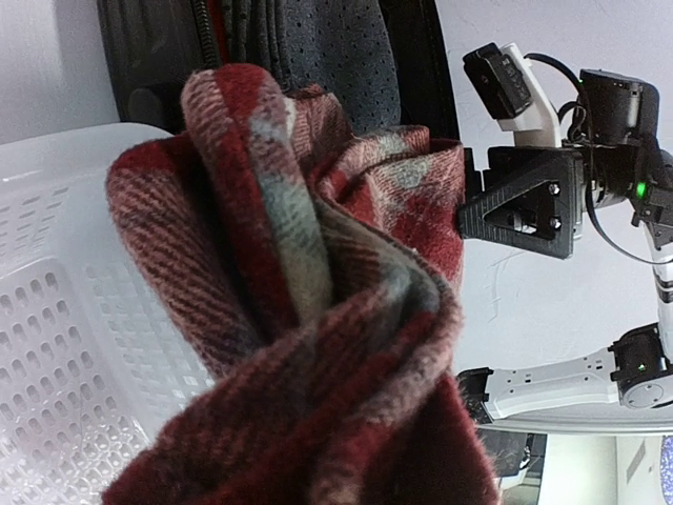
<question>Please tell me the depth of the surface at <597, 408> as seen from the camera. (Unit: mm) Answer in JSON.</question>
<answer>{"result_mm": 567}</answer>
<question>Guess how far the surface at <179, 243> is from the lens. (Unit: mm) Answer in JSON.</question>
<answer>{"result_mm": 79}</answer>
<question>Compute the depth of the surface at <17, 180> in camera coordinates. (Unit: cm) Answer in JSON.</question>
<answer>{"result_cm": 7.1}</answer>
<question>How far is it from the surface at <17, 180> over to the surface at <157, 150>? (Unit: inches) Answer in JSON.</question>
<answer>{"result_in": 1.7}</answer>
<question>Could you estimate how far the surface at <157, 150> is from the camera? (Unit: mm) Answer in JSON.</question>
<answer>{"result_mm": 81}</answer>
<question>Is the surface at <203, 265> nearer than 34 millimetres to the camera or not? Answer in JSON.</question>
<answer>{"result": false}</answer>
